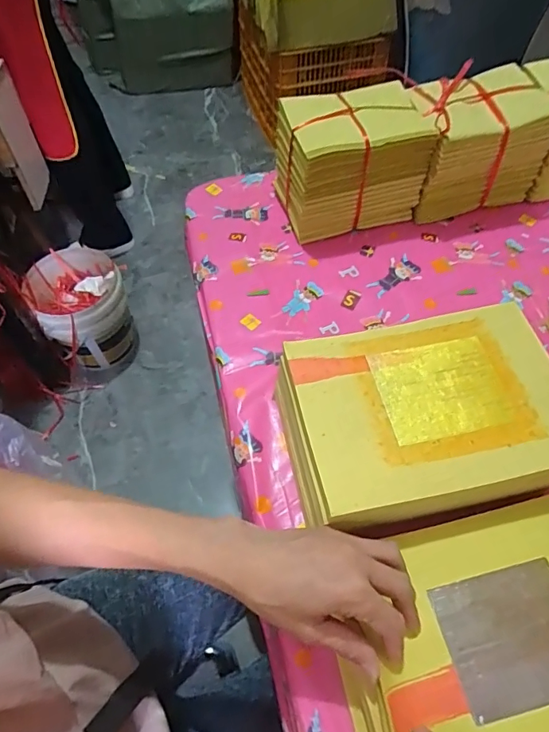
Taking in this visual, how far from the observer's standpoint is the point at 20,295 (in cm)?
114.3

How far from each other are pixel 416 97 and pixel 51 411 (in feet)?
3.922

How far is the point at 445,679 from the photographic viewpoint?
0.342 m

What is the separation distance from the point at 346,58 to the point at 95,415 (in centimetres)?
141.6

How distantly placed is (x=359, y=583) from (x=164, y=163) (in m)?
1.871

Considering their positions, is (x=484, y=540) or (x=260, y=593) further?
(x=484, y=540)

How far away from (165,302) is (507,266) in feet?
3.603

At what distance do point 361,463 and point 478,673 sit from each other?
170 millimetres

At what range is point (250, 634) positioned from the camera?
1.003 m

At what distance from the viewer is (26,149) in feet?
4.015

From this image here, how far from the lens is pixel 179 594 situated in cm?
56.8

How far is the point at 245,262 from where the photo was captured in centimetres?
60.6

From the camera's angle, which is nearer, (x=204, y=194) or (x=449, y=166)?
(x=449, y=166)

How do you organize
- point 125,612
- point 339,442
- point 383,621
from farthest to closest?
point 125,612 → point 339,442 → point 383,621

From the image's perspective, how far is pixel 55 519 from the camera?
32.2 cm

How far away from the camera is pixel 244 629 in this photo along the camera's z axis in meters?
1.004

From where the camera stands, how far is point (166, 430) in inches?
51.05

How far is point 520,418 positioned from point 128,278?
4.556ft

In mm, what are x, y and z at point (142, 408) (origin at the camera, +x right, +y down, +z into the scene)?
(-380, 122, 1359)

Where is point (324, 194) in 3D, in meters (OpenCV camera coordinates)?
(0.060, -0.205, 0.566)

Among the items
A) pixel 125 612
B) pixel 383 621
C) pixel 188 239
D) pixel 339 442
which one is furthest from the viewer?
pixel 188 239

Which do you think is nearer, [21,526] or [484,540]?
[21,526]

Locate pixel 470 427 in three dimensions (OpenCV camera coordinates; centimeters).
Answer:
(16.3, 5.1, 39.3)
